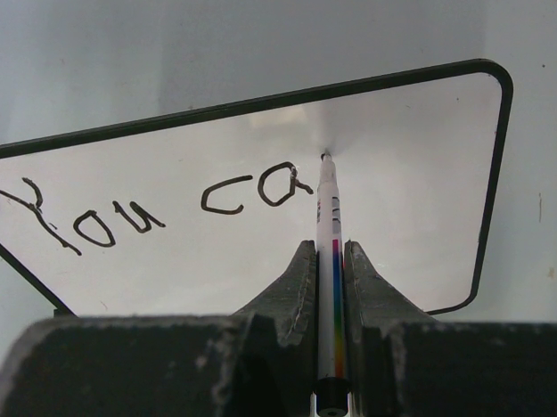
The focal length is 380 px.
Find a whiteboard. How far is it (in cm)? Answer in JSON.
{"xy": [411, 126], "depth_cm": 19.2}
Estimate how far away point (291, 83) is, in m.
0.36
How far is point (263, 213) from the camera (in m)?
0.22
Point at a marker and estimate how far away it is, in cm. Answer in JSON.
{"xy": [332, 385], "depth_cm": 8.5}
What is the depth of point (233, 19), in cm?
36.8
